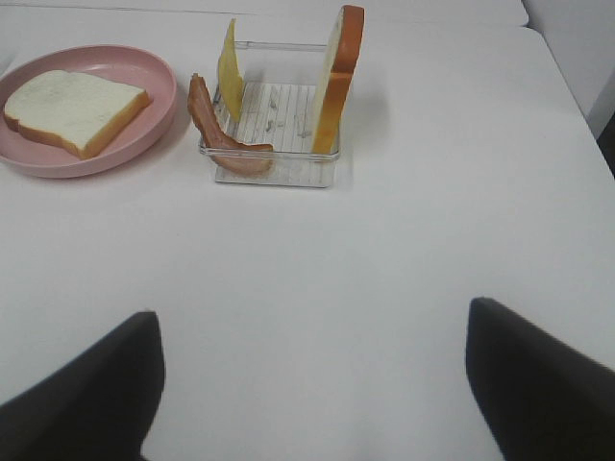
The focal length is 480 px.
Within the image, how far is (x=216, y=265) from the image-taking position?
1.379 ft

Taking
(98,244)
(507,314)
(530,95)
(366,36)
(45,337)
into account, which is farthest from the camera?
(366,36)

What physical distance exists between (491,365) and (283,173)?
0.38 metres

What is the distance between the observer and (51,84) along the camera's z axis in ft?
1.77

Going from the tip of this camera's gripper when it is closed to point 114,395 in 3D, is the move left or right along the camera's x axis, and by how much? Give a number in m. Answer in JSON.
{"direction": "left", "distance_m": 0.037}

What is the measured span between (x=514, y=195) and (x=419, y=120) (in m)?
0.14

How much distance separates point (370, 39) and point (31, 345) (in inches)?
20.94

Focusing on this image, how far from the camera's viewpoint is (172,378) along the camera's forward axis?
357 mm

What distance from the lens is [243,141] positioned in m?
0.52

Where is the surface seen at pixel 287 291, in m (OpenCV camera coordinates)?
(-0.017, 0.066, 0.404)

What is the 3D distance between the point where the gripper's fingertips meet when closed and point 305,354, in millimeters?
260

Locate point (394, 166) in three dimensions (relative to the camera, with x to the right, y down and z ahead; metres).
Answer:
(0.091, -0.049, 0.501)

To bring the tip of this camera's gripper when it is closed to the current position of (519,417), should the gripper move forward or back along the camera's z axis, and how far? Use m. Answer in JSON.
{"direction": "back", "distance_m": 0.025}

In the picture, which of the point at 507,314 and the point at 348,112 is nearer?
the point at 507,314

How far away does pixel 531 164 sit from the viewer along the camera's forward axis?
505 mm

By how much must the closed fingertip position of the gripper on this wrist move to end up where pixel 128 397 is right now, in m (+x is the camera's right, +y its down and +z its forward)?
(-0.037, 0.006, -0.021)

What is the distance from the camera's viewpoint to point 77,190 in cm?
47.5

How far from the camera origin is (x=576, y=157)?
0.51 m

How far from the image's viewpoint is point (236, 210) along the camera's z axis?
18.16 inches

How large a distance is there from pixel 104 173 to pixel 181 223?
0.11m

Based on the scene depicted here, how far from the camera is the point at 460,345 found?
374 mm

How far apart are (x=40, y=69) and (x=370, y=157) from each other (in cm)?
39.8

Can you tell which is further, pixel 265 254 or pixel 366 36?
pixel 366 36

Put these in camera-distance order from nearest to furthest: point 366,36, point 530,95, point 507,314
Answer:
point 507,314
point 530,95
point 366,36

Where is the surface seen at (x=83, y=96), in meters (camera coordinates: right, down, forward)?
(-0.244, -0.127, 0.527)

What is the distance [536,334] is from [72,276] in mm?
402

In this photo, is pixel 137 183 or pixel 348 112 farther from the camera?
pixel 348 112
